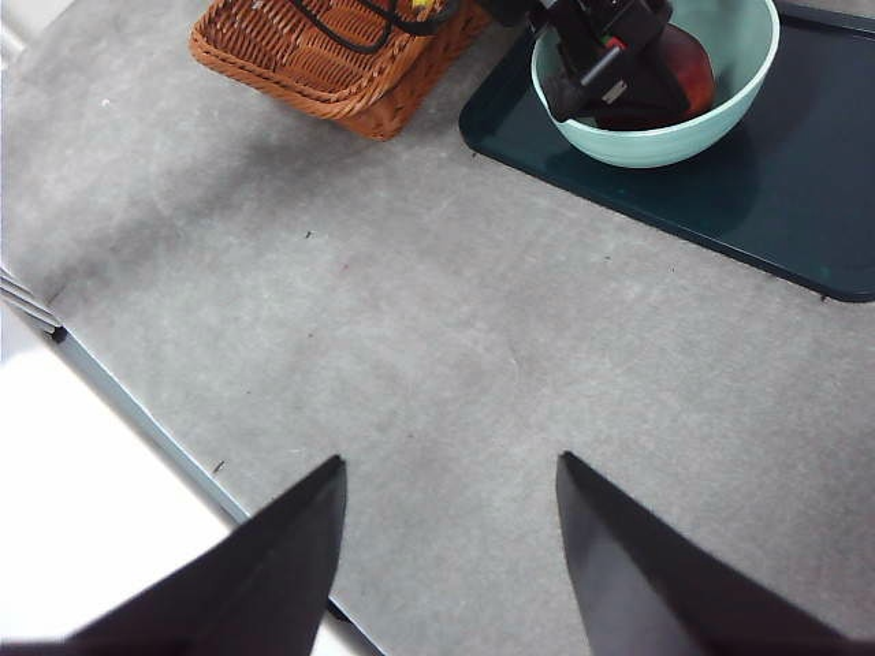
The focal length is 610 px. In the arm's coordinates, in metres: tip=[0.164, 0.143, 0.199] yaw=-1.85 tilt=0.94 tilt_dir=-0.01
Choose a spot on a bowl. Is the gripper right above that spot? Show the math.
Bowl: at (740, 30)
Spot straight below the gripper: (591, 588)
Error right in the picture ≈ 0.113 m
Error up in the picture ≈ 0.257 m
Picture right, in the arm's axes = (cos(yaw), sin(yaw)) = (cos(-1.85), sin(-1.85)) = (-0.276, -0.961)
Picture up, in the arm's axes = (-sin(yaw), cos(yaw)) = (0.961, -0.276)
Move = error right × picture right + error up × picture up = 0.113 × (-0.276, -0.961) + 0.257 × (0.961, -0.276) = (0.216, -0.180) m
Target = tip + move = (0.164, 0.143) + (0.216, -0.180) = (0.380, -0.037) m
Distance to move = √(0.216² + (-0.180)²) = 0.281 m
Lined up (within 0.02 m)? 0.281 ≥ 0.02, so no
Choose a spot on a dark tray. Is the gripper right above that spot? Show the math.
Dark tray: at (779, 197)
Spot straight below the gripper: (591, 588)
Error right in the picture ≈ 0.116 m
Error up in the picture ≈ 0.180 m
Picture right, in the arm's axes = (cos(yaw), sin(yaw)) = (cos(-1.85), sin(-1.85)) = (-0.276, -0.961)
Picture up, in the arm's axes = (-sin(yaw), cos(yaw)) = (0.961, -0.276)
Move = error right × picture right + error up × picture up = 0.116 × (-0.276, -0.961) + 0.180 × (0.961, -0.276) = (0.141, -0.161) m
Target = tip + move = (0.164, 0.143) + (0.141, -0.161) = (0.305, -0.018) m
Distance to move = √(0.141² + (-0.161)²) = 0.214 m
Lined up (within 0.02 m)? 0.214 ≥ 0.02, so no
